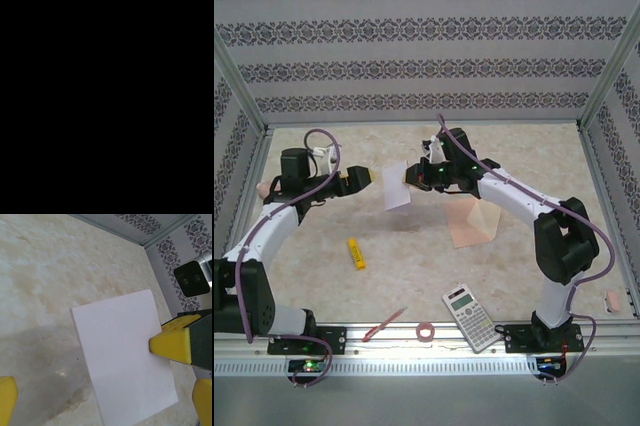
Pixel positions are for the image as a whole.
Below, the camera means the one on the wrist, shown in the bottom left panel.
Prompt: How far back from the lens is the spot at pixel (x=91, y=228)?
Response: Its depth is about 53.8 centimeters.

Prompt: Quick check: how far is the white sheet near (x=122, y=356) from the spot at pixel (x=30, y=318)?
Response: Estimated: 18.9 centimeters.

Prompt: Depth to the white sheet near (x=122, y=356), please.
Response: Approximately 17.2 centimeters.

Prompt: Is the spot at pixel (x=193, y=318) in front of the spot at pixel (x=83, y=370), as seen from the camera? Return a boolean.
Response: true

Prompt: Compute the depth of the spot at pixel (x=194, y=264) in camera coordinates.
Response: It's 19.7 centimeters away.

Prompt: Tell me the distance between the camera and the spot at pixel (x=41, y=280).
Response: The spot at pixel (x=41, y=280) sits about 33.6 centimeters away.

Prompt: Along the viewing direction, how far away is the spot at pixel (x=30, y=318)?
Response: Roughly 29.4 centimeters from the viewpoint.

